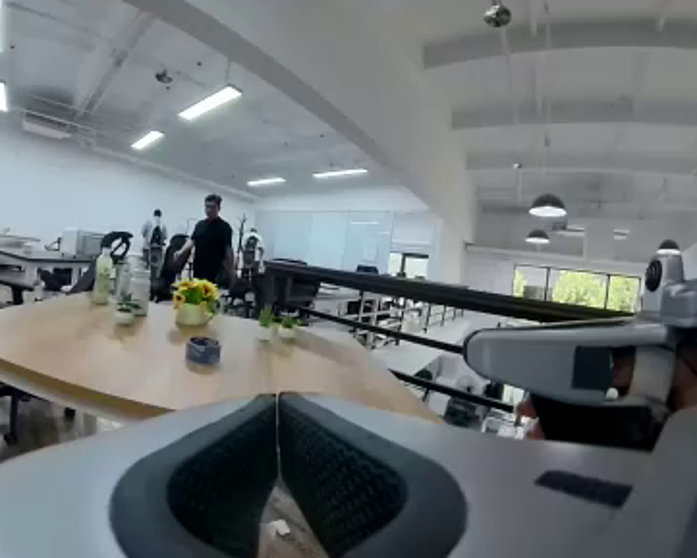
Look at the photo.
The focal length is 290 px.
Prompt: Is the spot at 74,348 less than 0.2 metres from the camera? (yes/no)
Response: no

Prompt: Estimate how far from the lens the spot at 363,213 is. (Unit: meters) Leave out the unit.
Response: 5.80

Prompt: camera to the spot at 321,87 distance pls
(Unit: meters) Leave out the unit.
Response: 1.74

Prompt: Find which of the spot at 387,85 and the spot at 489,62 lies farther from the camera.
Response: spot at 489,62

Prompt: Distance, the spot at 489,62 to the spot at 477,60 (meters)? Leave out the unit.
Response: 0.16

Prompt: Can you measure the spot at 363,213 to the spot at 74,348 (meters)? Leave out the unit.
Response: 5.61

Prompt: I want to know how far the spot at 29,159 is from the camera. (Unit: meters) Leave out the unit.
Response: 2.94

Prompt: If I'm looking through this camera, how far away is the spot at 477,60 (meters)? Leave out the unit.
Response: 2.94

